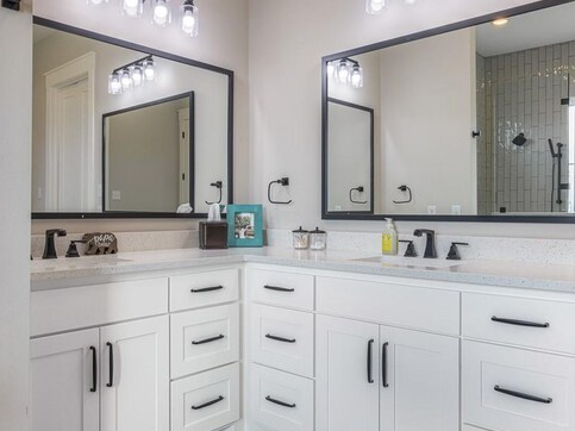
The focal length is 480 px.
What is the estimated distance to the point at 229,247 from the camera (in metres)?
2.67

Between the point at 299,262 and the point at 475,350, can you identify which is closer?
the point at 475,350

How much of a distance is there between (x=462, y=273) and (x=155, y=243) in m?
1.58

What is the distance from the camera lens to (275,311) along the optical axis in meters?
2.15

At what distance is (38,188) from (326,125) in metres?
1.49

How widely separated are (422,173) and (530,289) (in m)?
0.93

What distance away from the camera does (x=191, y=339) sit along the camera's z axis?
204 centimetres

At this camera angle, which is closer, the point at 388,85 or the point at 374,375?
the point at 374,375

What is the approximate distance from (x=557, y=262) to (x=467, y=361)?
24.6 inches

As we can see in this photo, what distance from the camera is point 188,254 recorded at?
230 centimetres

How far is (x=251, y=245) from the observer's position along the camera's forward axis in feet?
8.96

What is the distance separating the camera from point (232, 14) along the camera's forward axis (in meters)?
2.96

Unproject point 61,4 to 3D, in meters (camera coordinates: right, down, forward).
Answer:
(-1.04, -0.97, 2.17)

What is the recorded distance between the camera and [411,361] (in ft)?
5.75

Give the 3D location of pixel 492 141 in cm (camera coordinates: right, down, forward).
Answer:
(89, -32, 210)

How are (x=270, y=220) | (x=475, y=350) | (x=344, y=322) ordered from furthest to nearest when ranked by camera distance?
(x=270, y=220)
(x=344, y=322)
(x=475, y=350)

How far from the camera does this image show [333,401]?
197 cm

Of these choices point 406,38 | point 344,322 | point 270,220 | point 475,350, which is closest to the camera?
point 475,350

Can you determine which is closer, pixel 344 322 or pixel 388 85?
pixel 344 322

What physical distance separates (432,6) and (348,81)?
1.78 ft

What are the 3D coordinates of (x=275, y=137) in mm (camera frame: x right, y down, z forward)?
(-74, -479, 2923)

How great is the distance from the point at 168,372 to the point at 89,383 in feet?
1.11

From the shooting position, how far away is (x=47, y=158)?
6.92 feet
